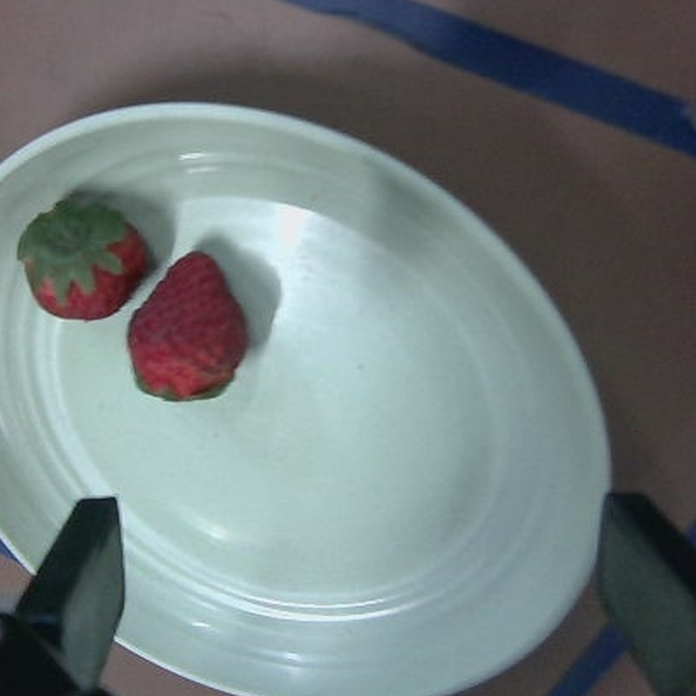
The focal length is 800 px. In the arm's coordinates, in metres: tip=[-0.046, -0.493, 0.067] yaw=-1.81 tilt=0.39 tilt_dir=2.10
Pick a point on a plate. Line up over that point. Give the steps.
Plate: at (361, 528)
Where the gripper would land: (412, 367)
Gap right in the image ≈ -0.014 m
Gap up in the image ≈ -0.061 m
Image right, in the arm's axes = (cos(yaw), sin(yaw)) = (cos(-1.81), sin(-1.81)) = (-0.237, -0.972)
Image up, in the arm's axes = (-sin(yaw), cos(yaw)) = (0.972, -0.237)
Move = gap right · image right + gap up · image up = -0.014 · (-0.237, -0.972) + (-0.061) · (0.972, -0.237) = (-0.056, 0.028) m
New position = tip + move = (-0.046, -0.493) + (-0.056, 0.028) = (-0.102, -0.465) m
Length of the move = √((-0.056)² + 0.028²) = 0.063 m
Lined up before moving (within 0.02 m)? 0.063 ≥ 0.02, so no
